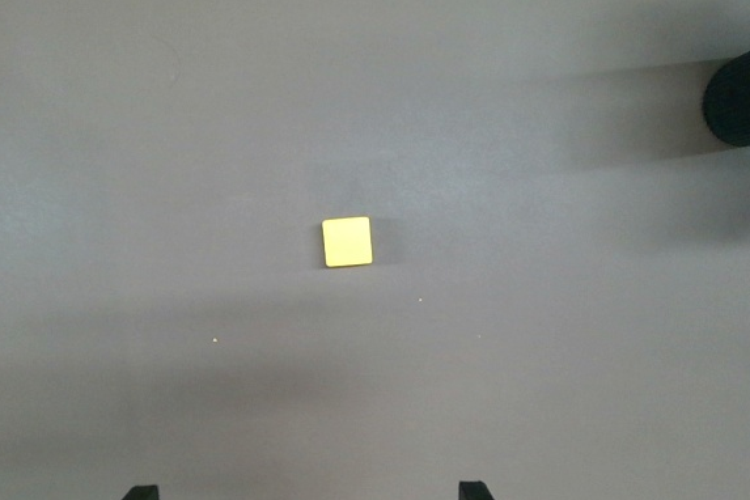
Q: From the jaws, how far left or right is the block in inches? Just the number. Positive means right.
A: 0.7
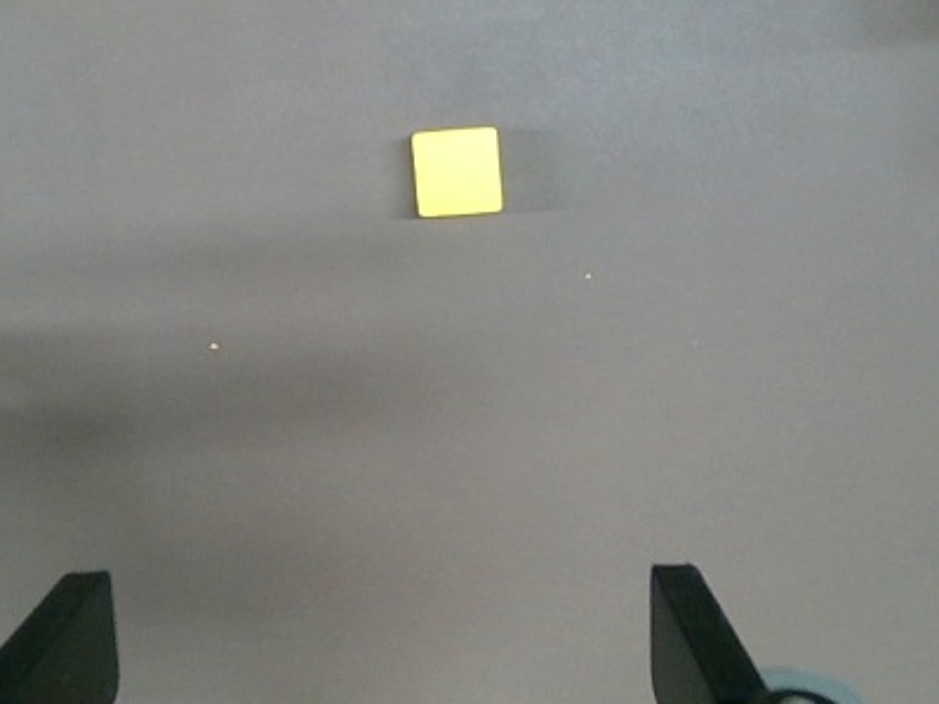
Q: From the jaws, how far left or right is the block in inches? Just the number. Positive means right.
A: 0.8
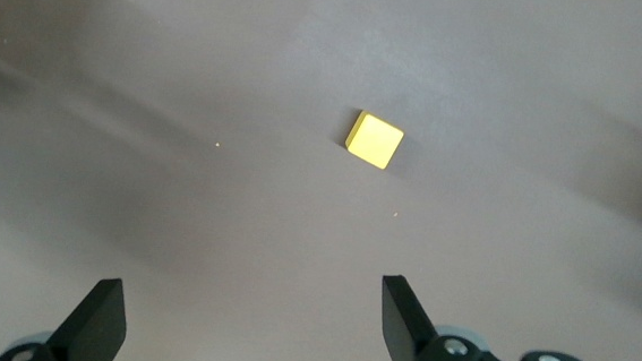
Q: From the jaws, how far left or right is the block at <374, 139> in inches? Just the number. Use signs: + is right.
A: 4.7
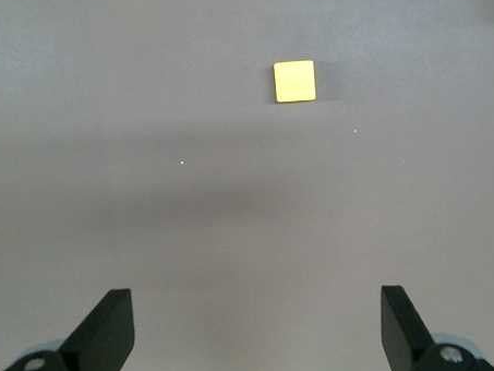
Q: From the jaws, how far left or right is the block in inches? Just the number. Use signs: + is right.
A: 1.1
